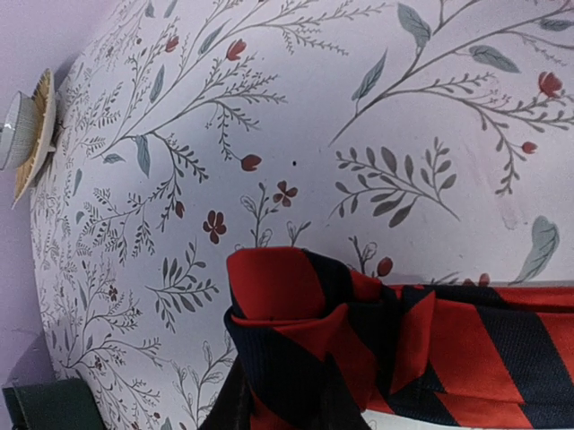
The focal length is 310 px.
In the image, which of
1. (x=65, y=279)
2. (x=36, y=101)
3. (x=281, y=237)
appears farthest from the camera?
(x=36, y=101)

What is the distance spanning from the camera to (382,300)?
0.104m

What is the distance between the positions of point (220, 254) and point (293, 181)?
56mm

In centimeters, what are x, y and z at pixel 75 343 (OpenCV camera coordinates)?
(-23.0, 14.6, 26.1)

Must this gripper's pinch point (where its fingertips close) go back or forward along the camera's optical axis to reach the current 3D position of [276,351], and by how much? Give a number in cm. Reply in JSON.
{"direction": "back", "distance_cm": 2.5}

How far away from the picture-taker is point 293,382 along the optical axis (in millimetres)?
68

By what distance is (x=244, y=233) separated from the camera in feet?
0.496

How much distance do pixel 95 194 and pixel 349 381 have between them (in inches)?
9.98

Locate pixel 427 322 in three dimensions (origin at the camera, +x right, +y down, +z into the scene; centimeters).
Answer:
(5.0, 3.9, 9.5)

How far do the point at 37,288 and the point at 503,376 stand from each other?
1.710 ft

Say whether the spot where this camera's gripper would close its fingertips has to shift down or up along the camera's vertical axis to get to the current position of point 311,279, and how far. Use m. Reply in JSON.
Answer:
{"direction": "up", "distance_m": 0.034}

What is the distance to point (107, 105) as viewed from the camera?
0.806 feet

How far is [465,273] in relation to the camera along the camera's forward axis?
0.100 meters

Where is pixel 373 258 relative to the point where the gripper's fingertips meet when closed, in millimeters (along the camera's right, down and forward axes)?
(35, -33, 25)

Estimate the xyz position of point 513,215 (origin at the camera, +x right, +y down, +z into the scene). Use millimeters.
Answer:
(85, 2, 92)

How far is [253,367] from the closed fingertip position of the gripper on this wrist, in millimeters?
29

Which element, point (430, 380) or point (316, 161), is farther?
point (316, 161)

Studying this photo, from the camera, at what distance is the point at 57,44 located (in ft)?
1.014

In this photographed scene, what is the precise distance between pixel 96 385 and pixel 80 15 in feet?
1.477

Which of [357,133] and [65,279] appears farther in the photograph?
[65,279]

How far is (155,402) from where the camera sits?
0.184 meters

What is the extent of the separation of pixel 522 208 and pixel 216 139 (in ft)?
0.500

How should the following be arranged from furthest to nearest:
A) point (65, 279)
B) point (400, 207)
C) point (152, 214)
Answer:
point (65, 279)
point (152, 214)
point (400, 207)

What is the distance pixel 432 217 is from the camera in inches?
4.24

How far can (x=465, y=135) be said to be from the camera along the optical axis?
10.3 centimetres

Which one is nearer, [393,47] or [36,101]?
[393,47]

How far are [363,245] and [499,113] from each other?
7.8cm
